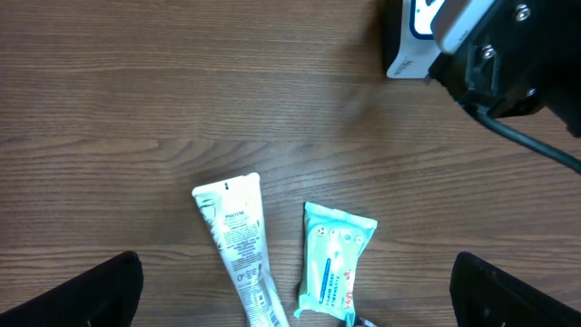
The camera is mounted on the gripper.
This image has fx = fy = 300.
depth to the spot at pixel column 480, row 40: 15cm
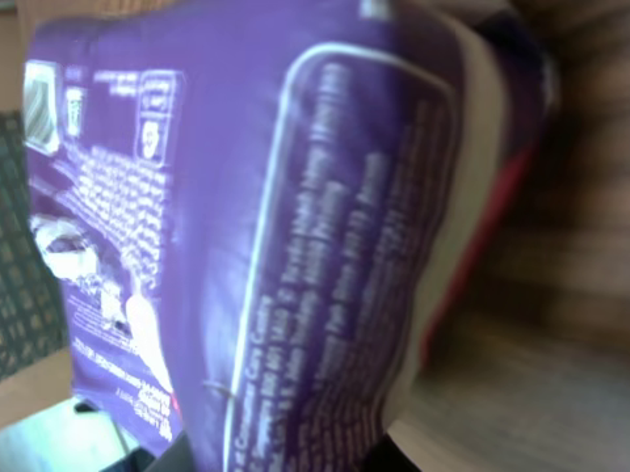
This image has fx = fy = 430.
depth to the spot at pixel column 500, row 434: 10cm
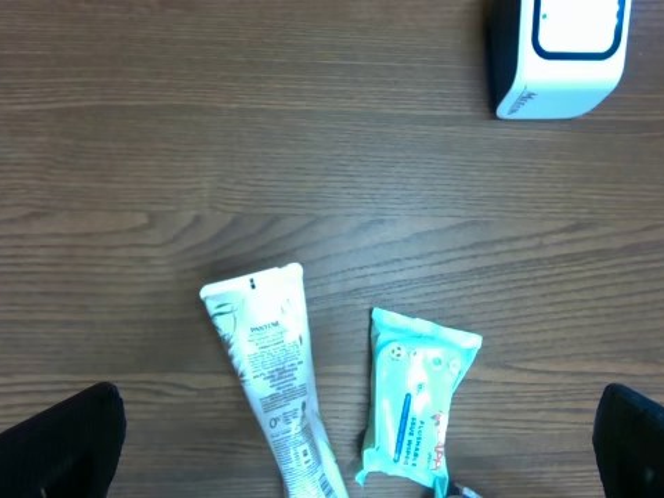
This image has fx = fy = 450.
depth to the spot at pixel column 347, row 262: 37cm
